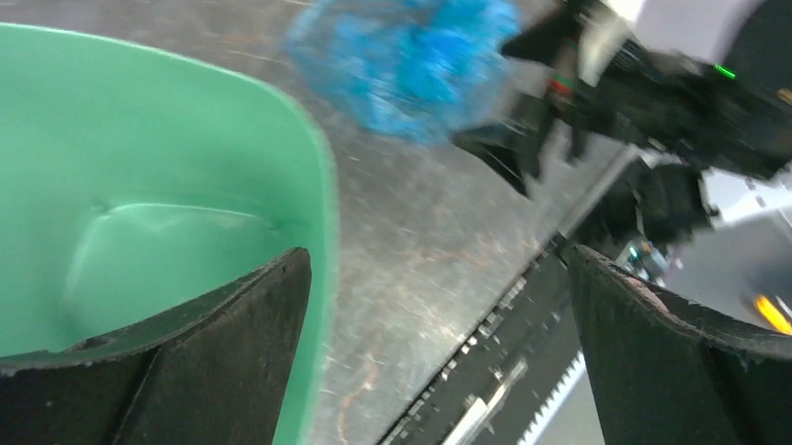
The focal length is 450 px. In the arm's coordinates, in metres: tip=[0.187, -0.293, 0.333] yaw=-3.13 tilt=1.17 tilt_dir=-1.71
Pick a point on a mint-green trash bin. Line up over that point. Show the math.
Mint-green trash bin: pixel (122, 193)
Going straight down, the gripper lands at: (337, 299)
Gap right in the image ≈ -0.196 m
Gap up in the image ≈ 0.091 m
Image right, in the arm's axes = (cos(yaw), sin(yaw)) = (cos(-3.13), sin(-3.13)) = (-1.000, -0.012)
Image up, in the arm's axes = (-sin(yaw), cos(yaw)) = (0.012, -1.000)
Move = gap right * image right + gap up * image up = -0.196 * (-1.000, -0.012) + 0.091 * (0.012, -1.000) = (0.197, -0.089) m
Target = tip + move = (0.187, -0.293) + (0.197, -0.089) = (0.384, -0.382) m
Distance to move = sqrt(0.197^2 + (-0.089)^2) = 0.216 m
Already lined up (within 0.02 m)? 0.216 >= 0.02, so no
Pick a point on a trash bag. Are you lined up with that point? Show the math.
Trash bag: pixel (392, 44)
Going straight down, the gripper lands at: (337, 299)
Gap right in the image ≈ 0.044 m
Gap up in the image ≈ 0.284 m
Image right, in the arm's axes = (cos(yaw), sin(yaw)) = (cos(-3.13), sin(-3.13)) = (-1.000, -0.012)
Image up, in the arm's axes = (-sin(yaw), cos(yaw)) = (0.012, -1.000)
Move = gap right * image right + gap up * image up = 0.044 * (-1.000, -0.012) + 0.284 * (0.012, -1.000) = (-0.041, -0.285) m
Target = tip + move = (0.187, -0.293) + (-0.041, -0.285) = (0.146, -0.578) m
Distance to move = sqrt((-0.041)^2 + (-0.285)^2) = 0.288 m
Lined up (within 0.02 m)? 0.288 >= 0.02, so no
